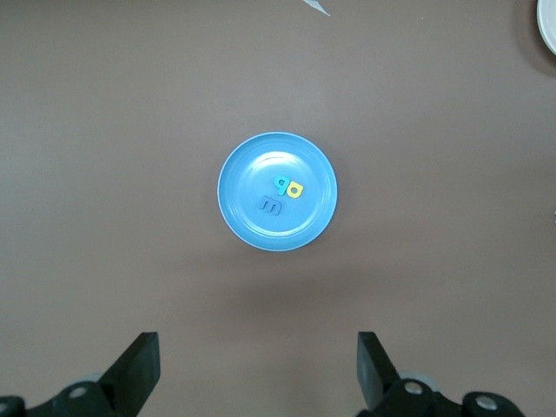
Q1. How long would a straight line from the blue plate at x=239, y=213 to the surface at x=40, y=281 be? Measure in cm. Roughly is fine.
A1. Approx. 39 centimetres

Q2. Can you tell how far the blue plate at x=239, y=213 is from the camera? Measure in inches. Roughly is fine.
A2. Approx. 23 inches

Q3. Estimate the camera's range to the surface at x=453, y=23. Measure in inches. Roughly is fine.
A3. Approx. 21 inches

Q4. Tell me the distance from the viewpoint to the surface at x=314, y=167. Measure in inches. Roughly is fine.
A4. Approx. 22 inches

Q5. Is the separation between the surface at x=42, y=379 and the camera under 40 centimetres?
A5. No

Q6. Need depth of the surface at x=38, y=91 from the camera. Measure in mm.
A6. Approx. 564 millimetres

